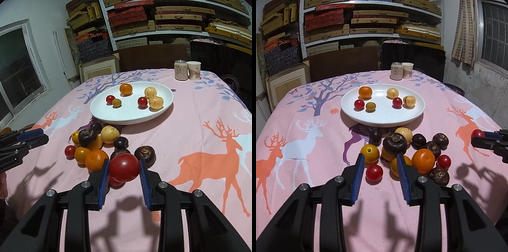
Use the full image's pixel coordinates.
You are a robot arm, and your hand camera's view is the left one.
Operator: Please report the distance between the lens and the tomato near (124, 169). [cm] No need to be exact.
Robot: 10
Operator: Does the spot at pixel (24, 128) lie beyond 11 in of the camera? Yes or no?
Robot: Yes.
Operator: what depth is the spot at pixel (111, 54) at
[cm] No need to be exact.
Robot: 141
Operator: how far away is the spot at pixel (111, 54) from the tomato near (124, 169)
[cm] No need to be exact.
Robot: 167
